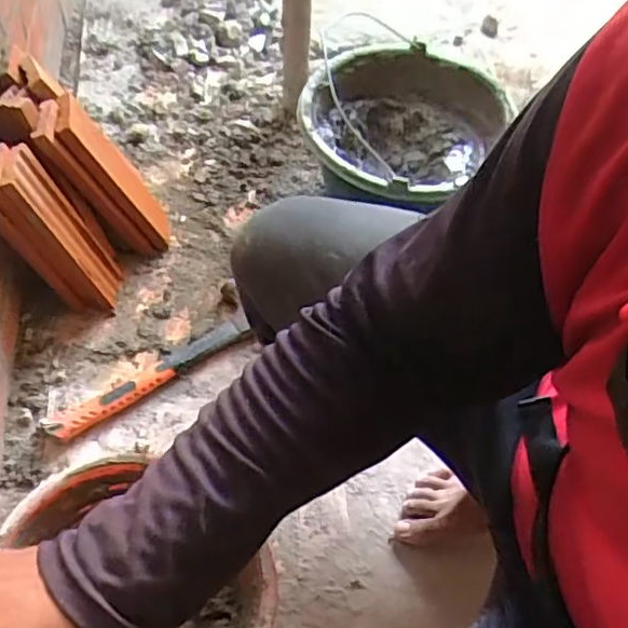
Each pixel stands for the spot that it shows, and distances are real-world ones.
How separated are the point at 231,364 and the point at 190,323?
8.5 cm

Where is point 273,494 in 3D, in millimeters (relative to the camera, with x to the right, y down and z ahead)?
(-25, 112, 392)

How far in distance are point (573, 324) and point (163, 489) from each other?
0.765 feet

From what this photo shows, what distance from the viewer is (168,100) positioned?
1.103 meters

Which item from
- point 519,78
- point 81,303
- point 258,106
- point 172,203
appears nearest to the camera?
point 81,303

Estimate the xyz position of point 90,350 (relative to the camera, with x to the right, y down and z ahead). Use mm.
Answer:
(-290, 46, 815)

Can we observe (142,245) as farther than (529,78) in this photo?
No

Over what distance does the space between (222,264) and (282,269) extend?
1.149ft

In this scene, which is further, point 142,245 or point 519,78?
point 519,78

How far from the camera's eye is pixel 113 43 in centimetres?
116.4

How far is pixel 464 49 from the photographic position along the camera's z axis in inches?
51.36

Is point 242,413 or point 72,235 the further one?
point 72,235

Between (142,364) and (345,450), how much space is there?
459mm

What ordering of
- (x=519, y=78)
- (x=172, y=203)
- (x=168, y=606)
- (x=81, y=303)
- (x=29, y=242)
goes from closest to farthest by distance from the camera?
(x=168, y=606) → (x=29, y=242) → (x=81, y=303) → (x=172, y=203) → (x=519, y=78)

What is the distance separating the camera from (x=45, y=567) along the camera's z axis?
0.342 meters

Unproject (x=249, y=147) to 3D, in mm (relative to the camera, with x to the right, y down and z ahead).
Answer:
(-104, -264, 1049)

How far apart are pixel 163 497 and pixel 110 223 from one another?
0.578m

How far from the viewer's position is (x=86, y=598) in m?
0.330

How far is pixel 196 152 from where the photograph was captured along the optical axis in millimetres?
1047

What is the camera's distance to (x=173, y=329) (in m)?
0.848

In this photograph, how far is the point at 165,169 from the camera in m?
1.018

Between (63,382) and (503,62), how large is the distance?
3.341ft

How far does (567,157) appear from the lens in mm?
263
